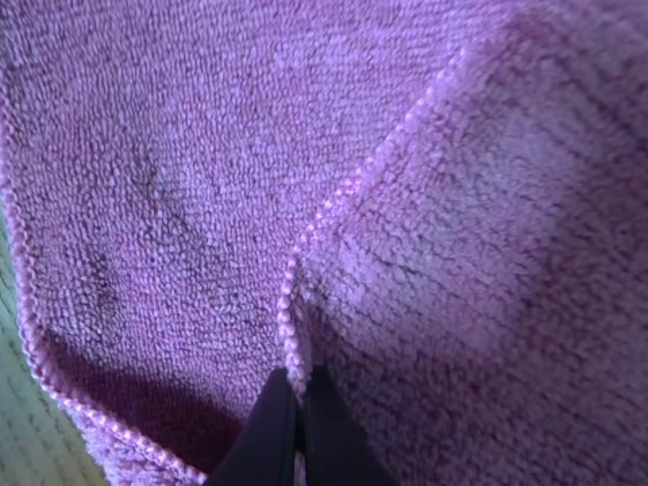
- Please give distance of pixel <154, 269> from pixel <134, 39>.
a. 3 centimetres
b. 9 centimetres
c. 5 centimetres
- c. 5 centimetres
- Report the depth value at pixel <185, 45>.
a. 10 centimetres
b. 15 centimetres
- a. 10 centimetres
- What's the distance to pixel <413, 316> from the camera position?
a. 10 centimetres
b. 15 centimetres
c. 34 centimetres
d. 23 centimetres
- a. 10 centimetres
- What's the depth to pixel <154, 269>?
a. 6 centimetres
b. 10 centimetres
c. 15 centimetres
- b. 10 centimetres
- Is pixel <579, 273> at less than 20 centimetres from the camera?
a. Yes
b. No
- a. Yes
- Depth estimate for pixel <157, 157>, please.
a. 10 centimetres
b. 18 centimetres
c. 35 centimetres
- a. 10 centimetres
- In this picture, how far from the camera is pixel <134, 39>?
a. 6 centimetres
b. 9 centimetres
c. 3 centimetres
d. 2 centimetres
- b. 9 centimetres
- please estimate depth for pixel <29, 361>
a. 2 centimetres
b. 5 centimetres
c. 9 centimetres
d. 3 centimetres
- c. 9 centimetres
